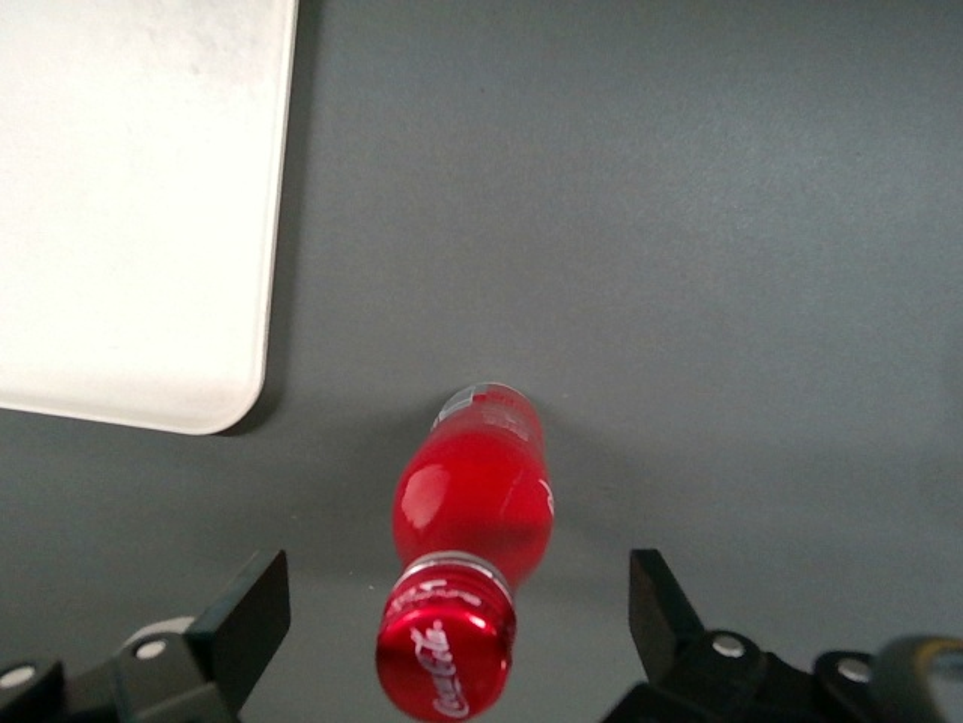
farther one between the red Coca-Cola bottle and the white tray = white tray
